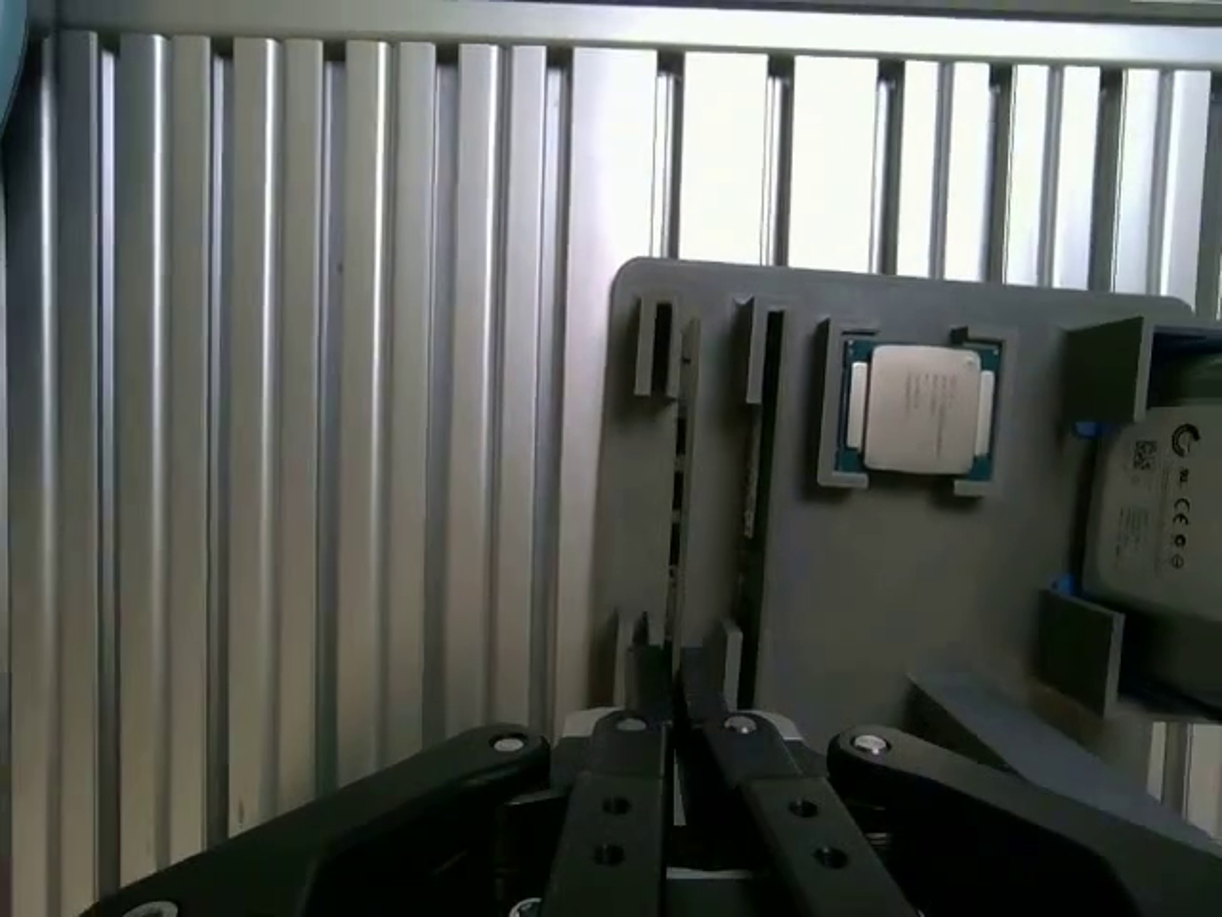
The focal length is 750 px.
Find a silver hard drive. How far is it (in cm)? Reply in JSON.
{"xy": [1156, 507], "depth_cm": 22.8}
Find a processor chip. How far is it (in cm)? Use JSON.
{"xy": [921, 405], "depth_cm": 24.9}
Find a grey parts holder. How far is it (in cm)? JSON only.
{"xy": [879, 610], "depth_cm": 26.5}
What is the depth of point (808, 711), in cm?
26.6
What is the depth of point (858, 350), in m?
0.252
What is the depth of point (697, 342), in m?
0.253
